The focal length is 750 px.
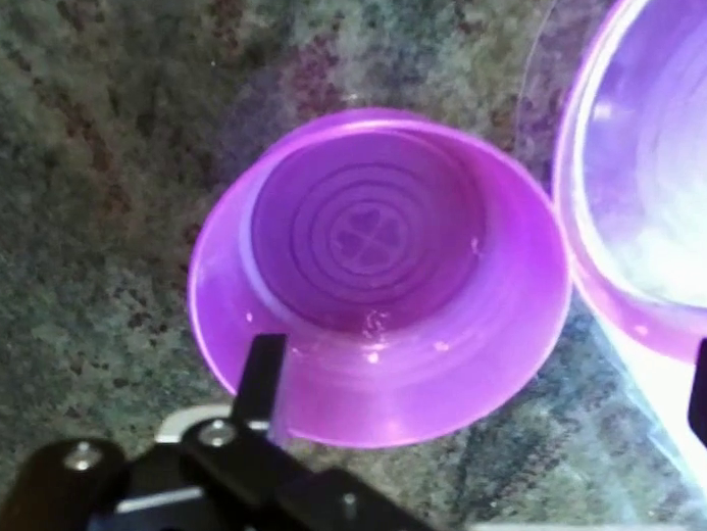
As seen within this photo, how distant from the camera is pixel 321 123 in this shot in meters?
0.23

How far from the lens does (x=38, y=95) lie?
0.791ft

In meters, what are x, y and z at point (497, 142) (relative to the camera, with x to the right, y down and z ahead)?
(0.050, -0.043, 0.261)

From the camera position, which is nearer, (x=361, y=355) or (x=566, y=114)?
(x=566, y=114)

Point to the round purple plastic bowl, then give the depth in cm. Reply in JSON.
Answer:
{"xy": [380, 303], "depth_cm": 28.7}

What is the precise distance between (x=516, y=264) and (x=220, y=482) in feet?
0.58

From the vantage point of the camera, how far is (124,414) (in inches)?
12.18

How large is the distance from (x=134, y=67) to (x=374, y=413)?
0.14m

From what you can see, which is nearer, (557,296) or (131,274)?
(557,296)

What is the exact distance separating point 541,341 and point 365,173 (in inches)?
3.23

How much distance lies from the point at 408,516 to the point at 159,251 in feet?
0.66

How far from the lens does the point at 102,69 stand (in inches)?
9.39

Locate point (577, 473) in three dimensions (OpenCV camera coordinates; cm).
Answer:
(10.4, 9.6, 34.6)

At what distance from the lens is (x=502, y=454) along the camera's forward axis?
1.105 feet

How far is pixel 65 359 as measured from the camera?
0.29 metres

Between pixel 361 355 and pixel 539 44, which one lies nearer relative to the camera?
pixel 539 44

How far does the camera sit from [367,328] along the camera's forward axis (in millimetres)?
291

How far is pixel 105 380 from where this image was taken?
0.30 m
